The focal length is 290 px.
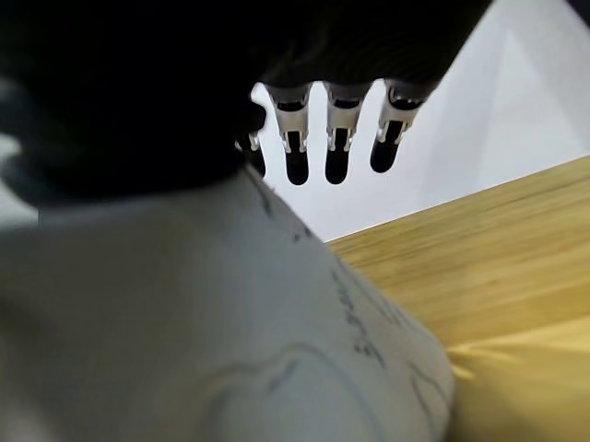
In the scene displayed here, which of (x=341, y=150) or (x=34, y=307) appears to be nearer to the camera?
(x=34, y=307)

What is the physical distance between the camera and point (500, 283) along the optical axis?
0.135 m

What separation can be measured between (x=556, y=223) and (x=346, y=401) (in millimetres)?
142

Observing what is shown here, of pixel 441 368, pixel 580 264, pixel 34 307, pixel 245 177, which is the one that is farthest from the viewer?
pixel 580 264

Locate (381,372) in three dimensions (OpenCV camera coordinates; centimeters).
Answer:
(2.5, 3.5, 7.4)

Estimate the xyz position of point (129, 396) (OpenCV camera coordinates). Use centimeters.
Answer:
(-2.2, 2.3, 4.2)

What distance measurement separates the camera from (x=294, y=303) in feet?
0.210

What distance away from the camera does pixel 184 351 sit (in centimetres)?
4.8

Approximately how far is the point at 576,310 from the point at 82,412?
0.174m

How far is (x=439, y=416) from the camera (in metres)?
0.085

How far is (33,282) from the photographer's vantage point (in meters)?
0.041

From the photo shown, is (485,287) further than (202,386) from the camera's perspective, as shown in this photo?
Yes

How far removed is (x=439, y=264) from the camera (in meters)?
0.146

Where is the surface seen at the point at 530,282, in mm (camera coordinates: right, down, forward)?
(113, 21, 131)

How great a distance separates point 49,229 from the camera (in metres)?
0.044

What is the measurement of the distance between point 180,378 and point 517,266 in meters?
0.154

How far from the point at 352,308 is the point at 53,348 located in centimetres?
6.3

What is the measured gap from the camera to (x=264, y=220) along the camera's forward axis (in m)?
0.067

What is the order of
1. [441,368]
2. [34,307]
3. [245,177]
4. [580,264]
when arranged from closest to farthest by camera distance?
[34,307]
[245,177]
[441,368]
[580,264]

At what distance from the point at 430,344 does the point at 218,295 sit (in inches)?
3.01

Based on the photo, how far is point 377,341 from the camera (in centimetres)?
7.2

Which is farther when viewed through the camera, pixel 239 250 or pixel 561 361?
pixel 561 361
